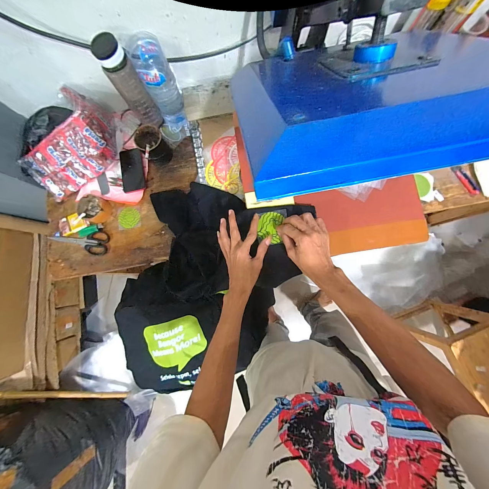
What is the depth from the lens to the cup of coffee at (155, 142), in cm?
69.1
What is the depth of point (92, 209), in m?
0.678
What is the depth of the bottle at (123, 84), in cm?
61.4
